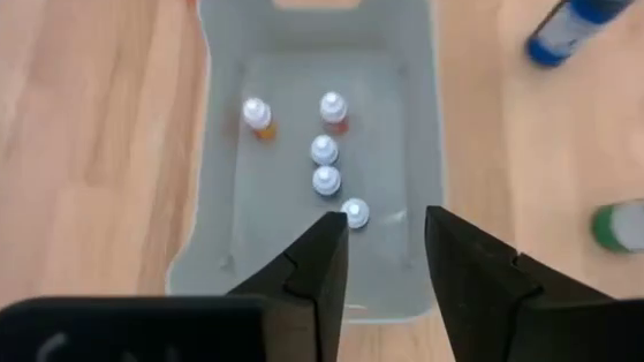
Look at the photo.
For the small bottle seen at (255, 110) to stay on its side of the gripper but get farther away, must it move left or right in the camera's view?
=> Left
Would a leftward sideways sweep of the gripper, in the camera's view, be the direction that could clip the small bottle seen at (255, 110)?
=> Yes
